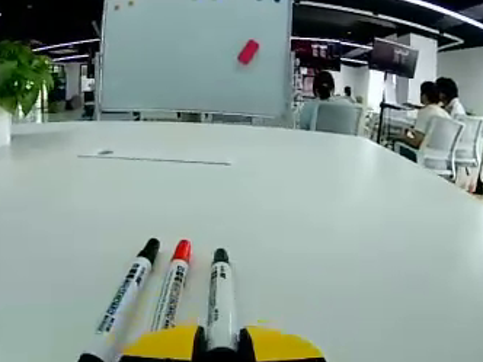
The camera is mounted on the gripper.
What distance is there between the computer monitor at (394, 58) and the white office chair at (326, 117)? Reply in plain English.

Estimated: 144.5 cm.

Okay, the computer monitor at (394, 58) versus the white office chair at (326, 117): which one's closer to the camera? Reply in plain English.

The white office chair is closer to the camera.

